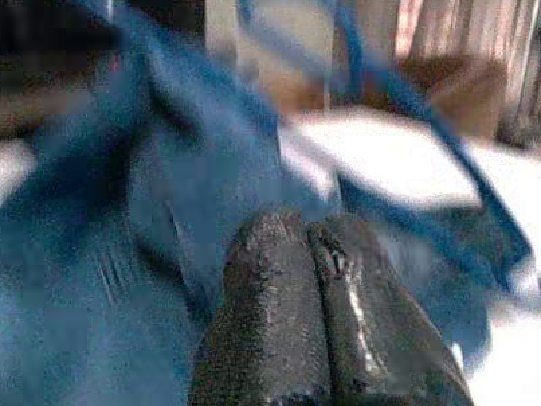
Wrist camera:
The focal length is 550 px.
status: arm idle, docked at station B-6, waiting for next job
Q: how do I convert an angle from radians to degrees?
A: Multiply the radians by 180 and divide by pi.
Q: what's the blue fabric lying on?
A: The blue fabric is on a white surface.
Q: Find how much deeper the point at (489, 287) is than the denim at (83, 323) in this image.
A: approx. 6.3 cm
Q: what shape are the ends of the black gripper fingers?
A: rounded, tapering tips
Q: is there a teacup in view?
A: no, no teacup
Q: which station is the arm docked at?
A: B-6
